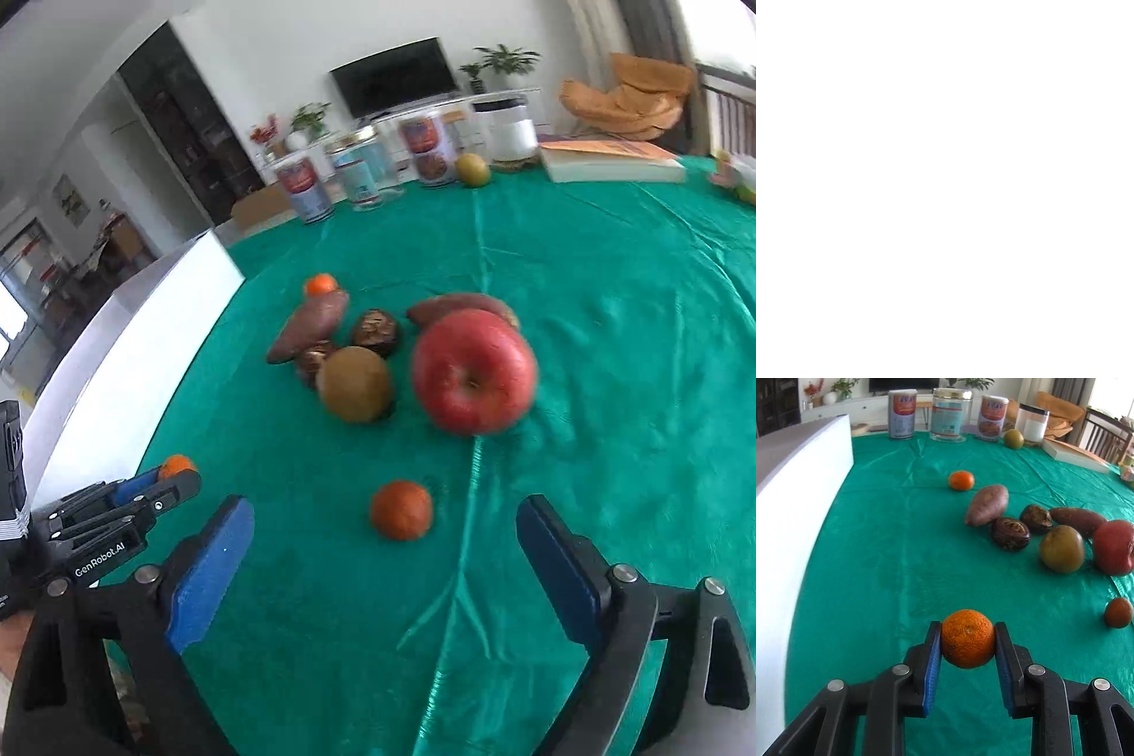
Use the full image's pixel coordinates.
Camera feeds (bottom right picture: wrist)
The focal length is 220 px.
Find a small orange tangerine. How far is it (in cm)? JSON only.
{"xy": [967, 639], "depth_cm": 11.1}
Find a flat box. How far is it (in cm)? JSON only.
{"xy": [1076, 456], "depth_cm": 47.0}
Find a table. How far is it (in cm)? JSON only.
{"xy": [898, 550], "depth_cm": 20.9}
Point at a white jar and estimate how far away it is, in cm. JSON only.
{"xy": [1031, 423], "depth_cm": 45.2}
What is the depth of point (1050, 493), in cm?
33.8
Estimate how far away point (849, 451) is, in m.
0.28
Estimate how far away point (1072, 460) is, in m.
0.48
